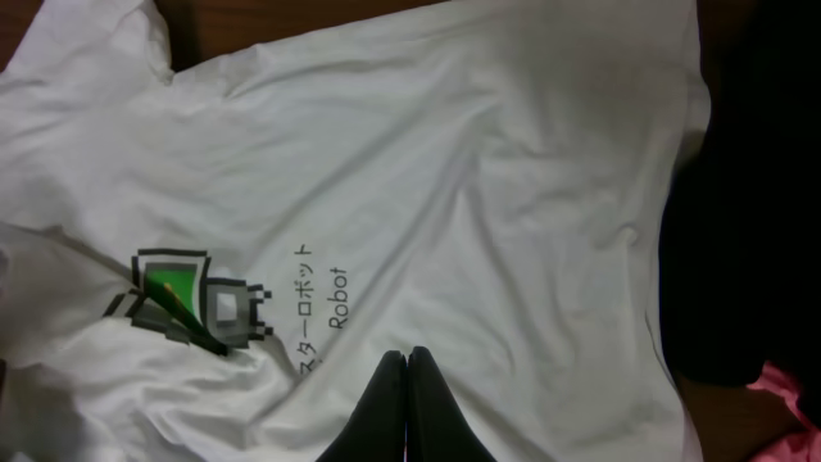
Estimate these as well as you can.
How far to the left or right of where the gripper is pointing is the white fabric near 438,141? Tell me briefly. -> My estimate is 2.2cm to the right.
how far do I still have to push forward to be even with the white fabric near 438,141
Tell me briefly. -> Close to 24.6cm.
